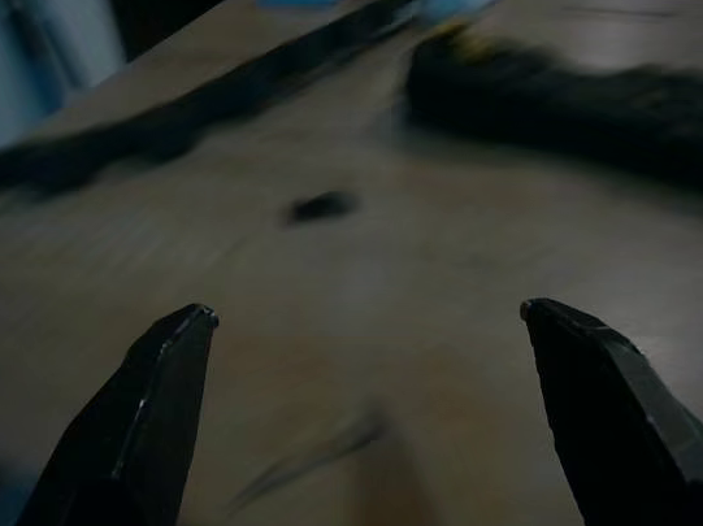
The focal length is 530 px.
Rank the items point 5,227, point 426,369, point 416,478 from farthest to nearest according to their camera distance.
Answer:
point 5,227 > point 426,369 > point 416,478

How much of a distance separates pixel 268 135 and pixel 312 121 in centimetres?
3.1

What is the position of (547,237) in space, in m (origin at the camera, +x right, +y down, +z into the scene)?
(0.086, -0.012, 0.236)

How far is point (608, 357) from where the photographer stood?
80 millimetres

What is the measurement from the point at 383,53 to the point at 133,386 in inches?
15.46

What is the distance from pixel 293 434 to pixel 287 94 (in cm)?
26.3

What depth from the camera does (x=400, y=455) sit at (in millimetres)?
158

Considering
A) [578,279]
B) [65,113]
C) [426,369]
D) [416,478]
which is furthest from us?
[65,113]

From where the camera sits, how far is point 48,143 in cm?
28.5

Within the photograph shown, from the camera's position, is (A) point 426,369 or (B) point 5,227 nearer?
(A) point 426,369

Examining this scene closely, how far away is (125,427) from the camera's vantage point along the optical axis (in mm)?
68

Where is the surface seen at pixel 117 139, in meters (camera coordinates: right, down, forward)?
(-0.133, -0.070, 0.297)

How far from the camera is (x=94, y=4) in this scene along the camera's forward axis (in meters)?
0.811

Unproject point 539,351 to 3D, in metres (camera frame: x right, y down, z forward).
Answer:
(0.036, 0.017, 0.103)

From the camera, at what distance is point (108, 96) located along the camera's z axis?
37.2 cm

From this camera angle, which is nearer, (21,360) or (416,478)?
(416,478)

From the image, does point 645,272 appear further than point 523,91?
No

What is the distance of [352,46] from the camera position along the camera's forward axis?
0.401 meters

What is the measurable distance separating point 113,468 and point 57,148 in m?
0.267

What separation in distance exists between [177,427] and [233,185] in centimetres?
20.6

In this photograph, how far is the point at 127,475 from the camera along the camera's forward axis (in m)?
0.064

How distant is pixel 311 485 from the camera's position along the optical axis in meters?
0.152

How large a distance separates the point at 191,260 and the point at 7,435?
0.092m
